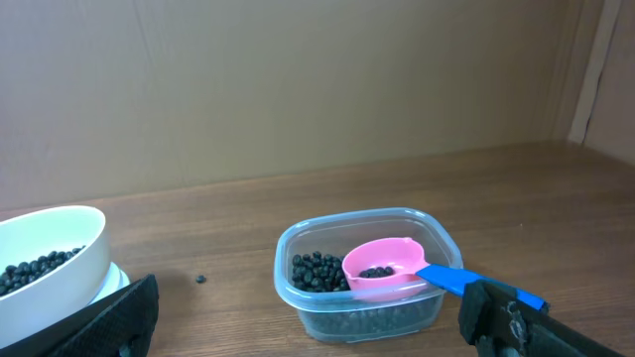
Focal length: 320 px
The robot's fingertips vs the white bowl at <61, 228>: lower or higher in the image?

Lower

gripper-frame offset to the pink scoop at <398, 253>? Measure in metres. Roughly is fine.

Right 0.08 m, down 0.13 m and forward 0.19 m

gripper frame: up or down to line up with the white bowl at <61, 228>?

Down

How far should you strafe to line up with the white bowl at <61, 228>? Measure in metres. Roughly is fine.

Left 0.30 m

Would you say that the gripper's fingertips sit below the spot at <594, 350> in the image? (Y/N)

N

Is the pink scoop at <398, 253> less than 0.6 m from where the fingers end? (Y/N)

Y

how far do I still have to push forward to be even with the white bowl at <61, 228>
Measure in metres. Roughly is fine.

Approx. 0.24 m

